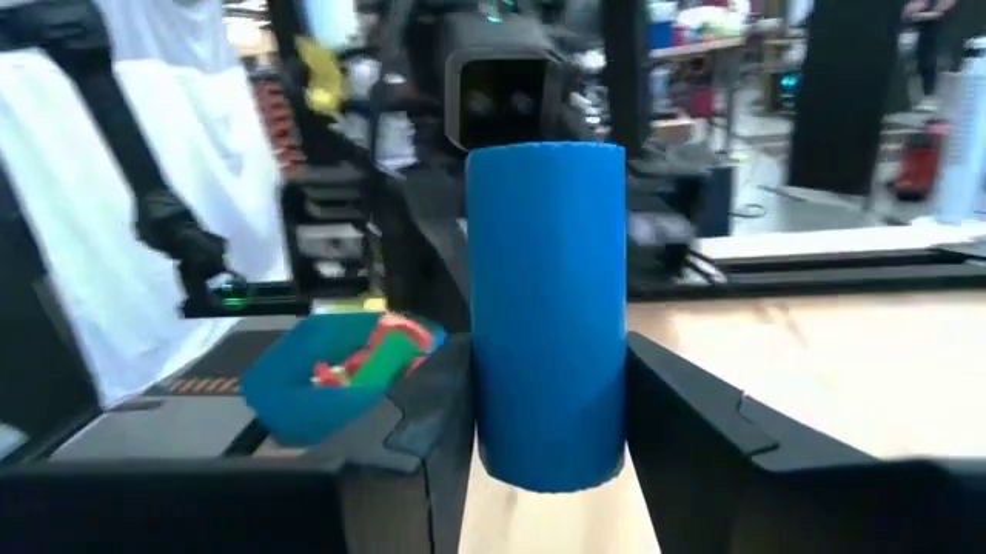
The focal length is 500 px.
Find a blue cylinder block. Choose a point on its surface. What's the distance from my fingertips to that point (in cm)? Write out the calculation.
Where the fingertips would meet: pixel (537, 363), depth ≈ 10.9 cm
Blue cylinder block: pixel (547, 310), depth ≈ 8.1 cm
Forward = object depth - fingertip depth = 8.1 - 10.9 = -2.8 cm
Right of the fingertips ≈ -0.1 cm
Down from the fingertips ≈ -1.3 cm
Distance = √(forward² + right² + down²) = √((-2.8)² + (-0.1)² + (-1.3)²) = 3.1 cm
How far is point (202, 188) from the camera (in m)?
2.475
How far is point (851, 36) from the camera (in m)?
3.234
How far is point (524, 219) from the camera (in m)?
0.081
